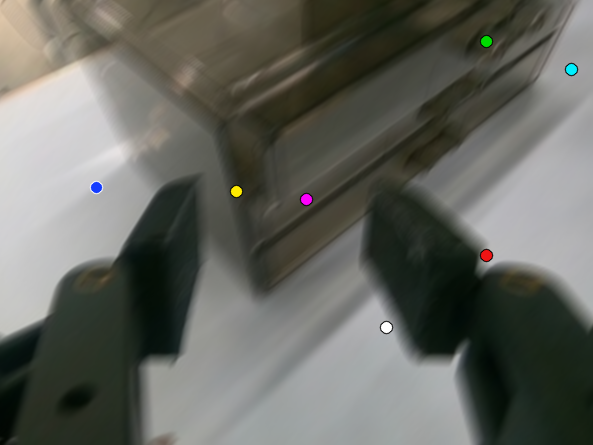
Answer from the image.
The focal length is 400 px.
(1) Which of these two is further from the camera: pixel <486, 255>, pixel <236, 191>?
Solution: pixel <486, 255>
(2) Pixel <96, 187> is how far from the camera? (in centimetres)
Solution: 23.3 centimetres
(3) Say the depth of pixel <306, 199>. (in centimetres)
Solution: 16.4 centimetres
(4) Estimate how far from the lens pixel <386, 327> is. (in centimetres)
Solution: 18.1 centimetres
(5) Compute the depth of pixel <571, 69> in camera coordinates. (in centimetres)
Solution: 28.5 centimetres
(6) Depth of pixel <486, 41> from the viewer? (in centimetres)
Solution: 16.2 centimetres
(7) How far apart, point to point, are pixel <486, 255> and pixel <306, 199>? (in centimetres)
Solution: 9.8 centimetres
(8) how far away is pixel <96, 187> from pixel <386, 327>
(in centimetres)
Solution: 18.1 centimetres
